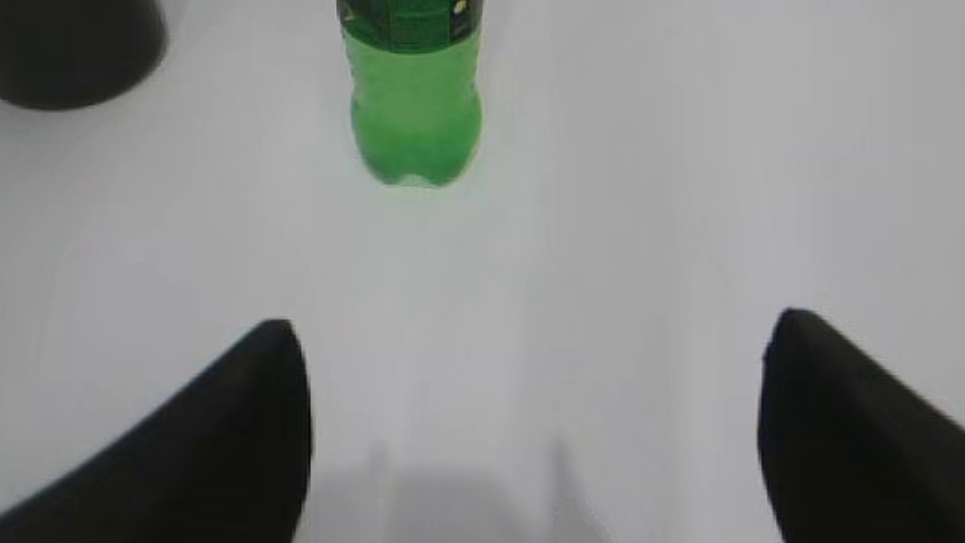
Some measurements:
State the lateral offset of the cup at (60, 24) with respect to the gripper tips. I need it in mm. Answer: left by 200 mm
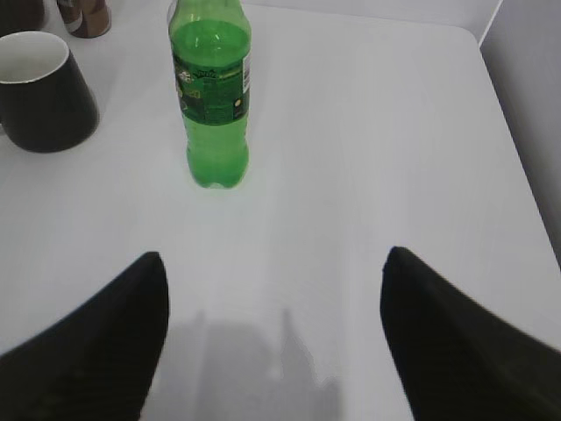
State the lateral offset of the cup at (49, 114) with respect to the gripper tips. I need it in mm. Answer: left by 201 mm
